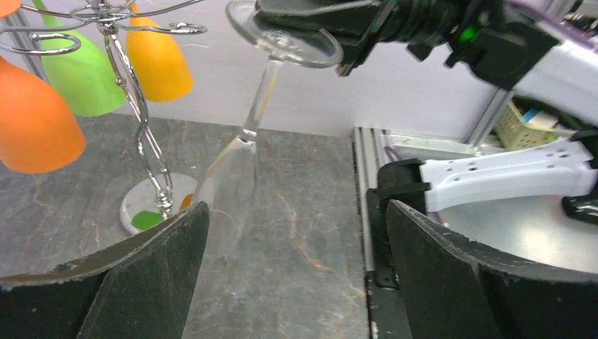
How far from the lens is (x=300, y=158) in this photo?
657mm

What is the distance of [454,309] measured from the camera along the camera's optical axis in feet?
0.274

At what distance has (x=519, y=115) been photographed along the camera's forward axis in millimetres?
705

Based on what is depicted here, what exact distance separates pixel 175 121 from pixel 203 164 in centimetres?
16.5

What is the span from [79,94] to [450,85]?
680mm

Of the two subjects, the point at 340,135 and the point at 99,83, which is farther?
the point at 340,135

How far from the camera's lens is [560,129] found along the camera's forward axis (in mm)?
696

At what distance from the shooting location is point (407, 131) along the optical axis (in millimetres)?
757

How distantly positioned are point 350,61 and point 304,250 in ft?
1.118

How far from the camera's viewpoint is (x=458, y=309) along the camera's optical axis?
8.1 centimetres

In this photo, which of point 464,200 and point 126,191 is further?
point 126,191

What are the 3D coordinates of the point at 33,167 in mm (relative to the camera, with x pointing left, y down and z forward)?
(298, -3, 333)

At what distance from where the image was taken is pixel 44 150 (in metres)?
0.327

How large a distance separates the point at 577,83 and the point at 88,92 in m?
0.560

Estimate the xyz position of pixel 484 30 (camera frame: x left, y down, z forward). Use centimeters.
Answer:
(-15.6, -12.0, 26.0)

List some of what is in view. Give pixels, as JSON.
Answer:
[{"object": "wine glass rack", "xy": [141, 127]}]

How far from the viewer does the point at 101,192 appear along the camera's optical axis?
54.1cm
